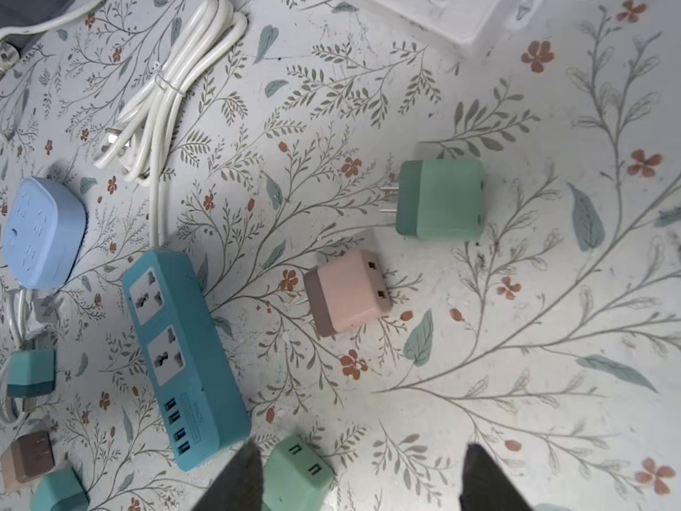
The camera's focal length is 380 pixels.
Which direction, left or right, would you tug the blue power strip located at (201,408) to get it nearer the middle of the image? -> right
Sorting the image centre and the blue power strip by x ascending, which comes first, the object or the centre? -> the object
